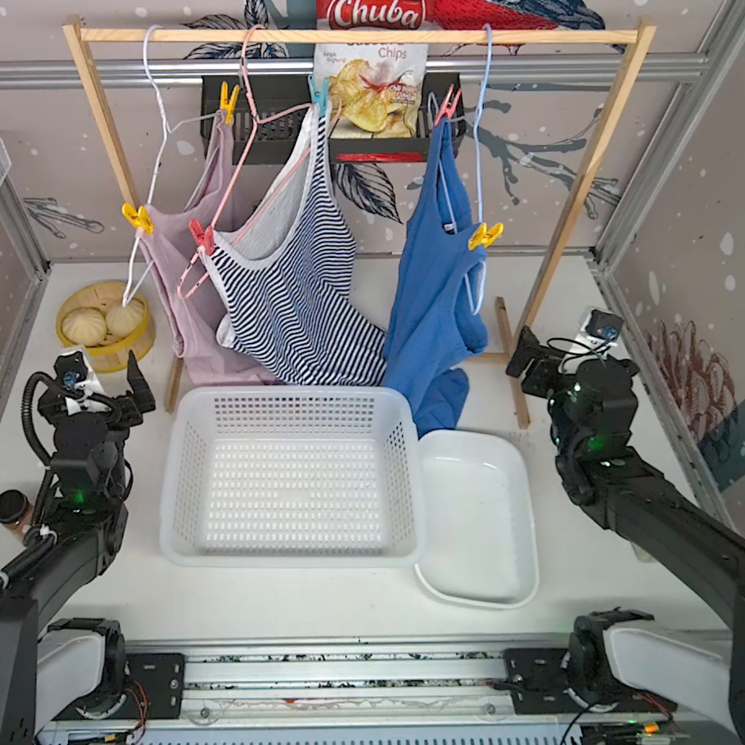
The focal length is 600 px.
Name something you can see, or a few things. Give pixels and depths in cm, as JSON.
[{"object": "yellow clothespin", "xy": [143, 221], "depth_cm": 64.9}, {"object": "pink tank top", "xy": [187, 273], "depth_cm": 67.4}, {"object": "white wire hanger", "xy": [128, 291], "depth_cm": 64.3}, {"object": "red clothespin on striped top", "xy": [207, 241], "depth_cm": 67.1}, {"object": "red chips bag", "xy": [375, 88], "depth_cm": 87.9}, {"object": "white plastic tray", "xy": [480, 480], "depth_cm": 92.1}]
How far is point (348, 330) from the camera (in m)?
1.048
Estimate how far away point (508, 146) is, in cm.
112.9
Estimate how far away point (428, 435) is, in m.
0.910
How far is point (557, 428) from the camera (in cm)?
71.5
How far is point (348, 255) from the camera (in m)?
1.022
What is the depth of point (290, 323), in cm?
91.1
